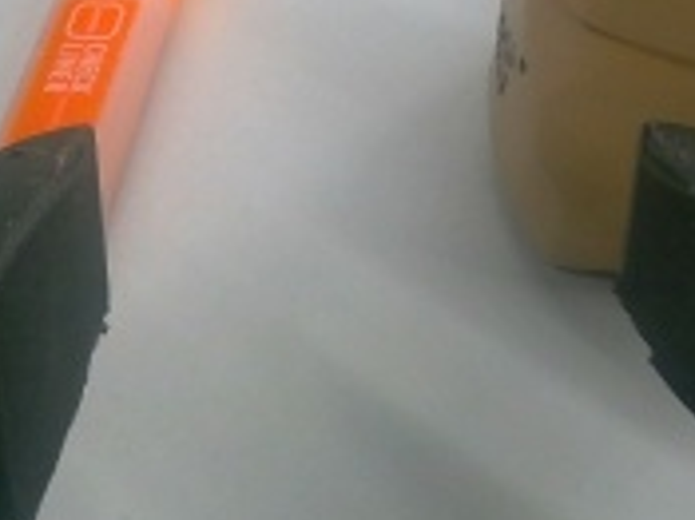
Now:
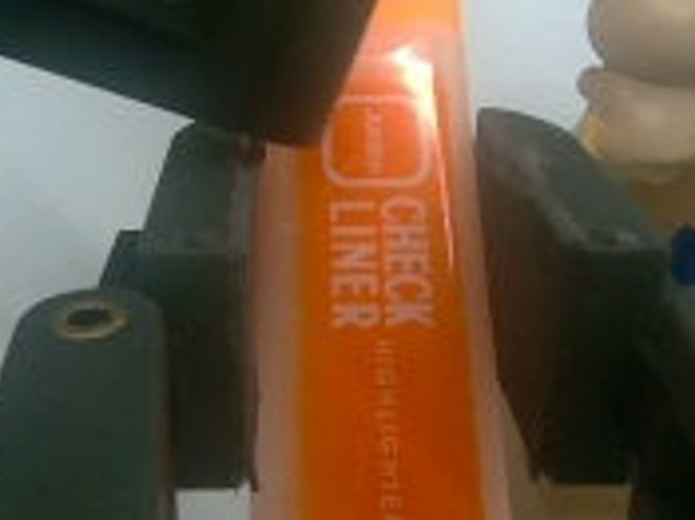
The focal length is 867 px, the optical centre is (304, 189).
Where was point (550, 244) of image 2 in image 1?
on the gripper
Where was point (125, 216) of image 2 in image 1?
hidden
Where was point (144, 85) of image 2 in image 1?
moved
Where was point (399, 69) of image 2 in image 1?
moved
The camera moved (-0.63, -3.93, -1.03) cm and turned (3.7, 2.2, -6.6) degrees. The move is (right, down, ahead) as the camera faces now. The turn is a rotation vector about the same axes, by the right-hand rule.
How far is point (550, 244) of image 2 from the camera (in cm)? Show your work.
Same point in image 1: it moves with the camera, so can't triangulate
Estimated depth ≈ 7.5 cm
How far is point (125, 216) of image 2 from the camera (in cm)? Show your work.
Same point in image 1: hidden, so can't triangulate
Estimated depth ≈ 22.8 cm
